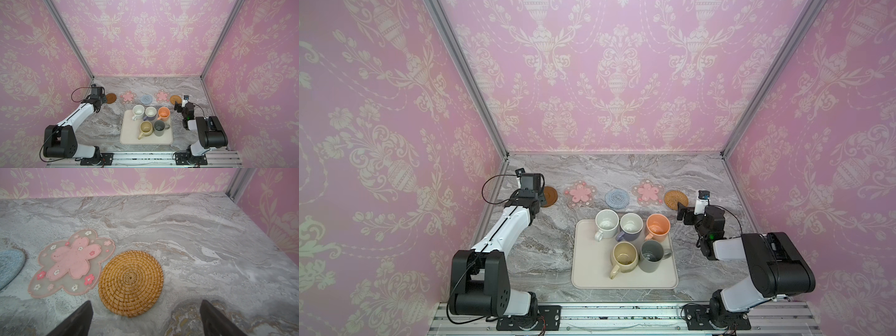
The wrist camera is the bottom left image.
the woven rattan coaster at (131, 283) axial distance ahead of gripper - 7.1 centimetres.
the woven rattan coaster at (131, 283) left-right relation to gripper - Left.
